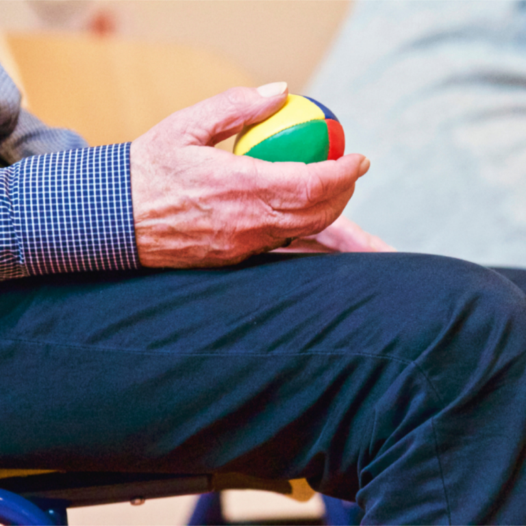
* **the colorful ball near column 294, row 133 depth value (m):** 0.423
* **pixel column 211, row 217 depth value (m):** 0.400
* **pixel column 261, row 372 depth value (m):** 0.381
* **pixel column 201, row 111 depth value (m):** 0.400
* **pixel column 34, row 392 depth value (m):** 0.389
